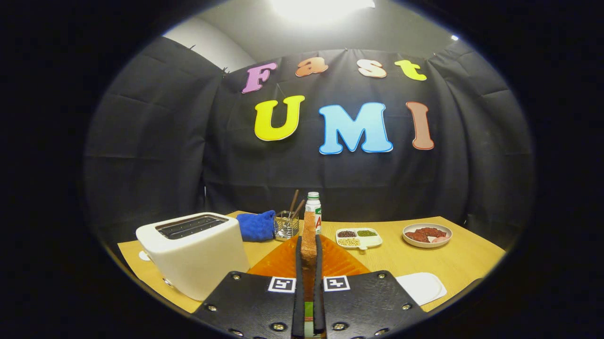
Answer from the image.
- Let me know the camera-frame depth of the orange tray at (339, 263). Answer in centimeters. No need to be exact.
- Around 9 centimeters.
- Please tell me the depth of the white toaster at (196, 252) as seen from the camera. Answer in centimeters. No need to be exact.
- Around 15 centimeters.
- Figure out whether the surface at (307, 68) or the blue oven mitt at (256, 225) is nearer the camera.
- The blue oven mitt at (256, 225).
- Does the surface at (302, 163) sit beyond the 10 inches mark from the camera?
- Yes.
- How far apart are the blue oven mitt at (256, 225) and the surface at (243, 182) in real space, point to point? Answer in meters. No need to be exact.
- Around 0.43 meters.
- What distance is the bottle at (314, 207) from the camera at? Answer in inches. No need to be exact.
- Around 19 inches.
